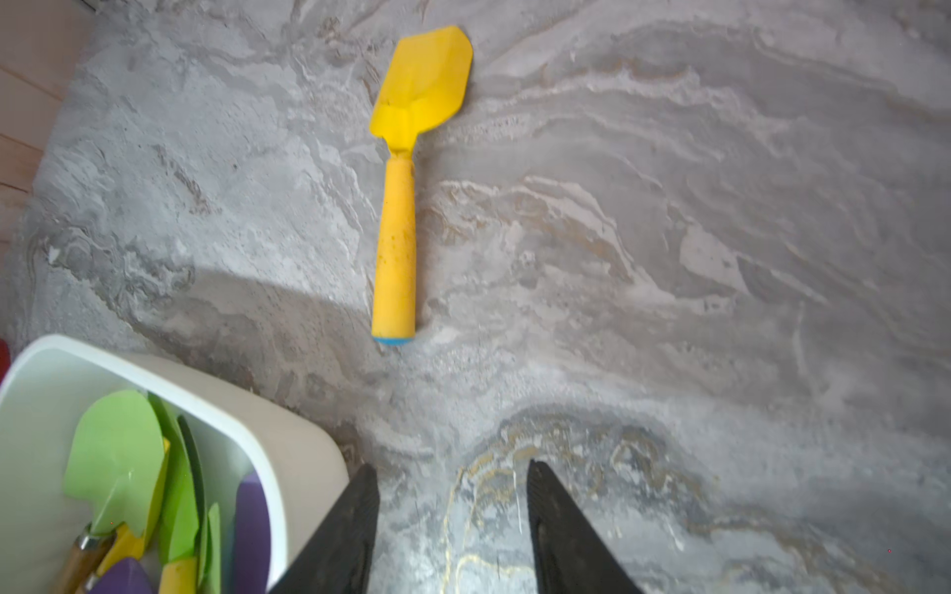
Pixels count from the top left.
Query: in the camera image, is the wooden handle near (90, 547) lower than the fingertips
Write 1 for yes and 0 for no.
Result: 1
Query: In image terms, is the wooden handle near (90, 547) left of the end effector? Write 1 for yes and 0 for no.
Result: 1
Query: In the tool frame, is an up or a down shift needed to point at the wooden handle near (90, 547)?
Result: down
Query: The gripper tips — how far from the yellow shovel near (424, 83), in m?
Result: 0.201 meters
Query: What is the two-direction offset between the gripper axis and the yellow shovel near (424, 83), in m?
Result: left by 0.021 meters, up by 0.104 meters
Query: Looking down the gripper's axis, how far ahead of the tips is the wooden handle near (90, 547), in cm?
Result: 6.8 centimeters
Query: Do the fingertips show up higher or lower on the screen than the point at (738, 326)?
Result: lower
